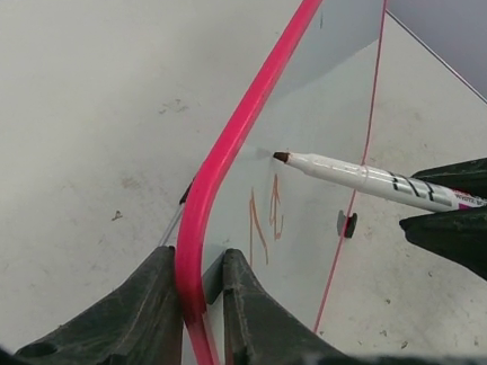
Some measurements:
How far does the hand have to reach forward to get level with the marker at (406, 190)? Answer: 0.037 m
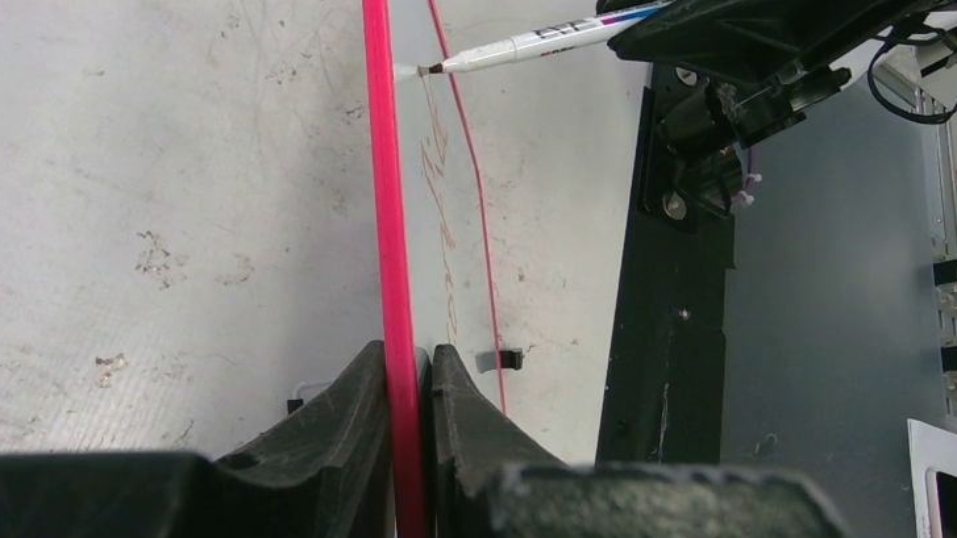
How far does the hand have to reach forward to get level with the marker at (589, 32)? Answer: 0.139 m
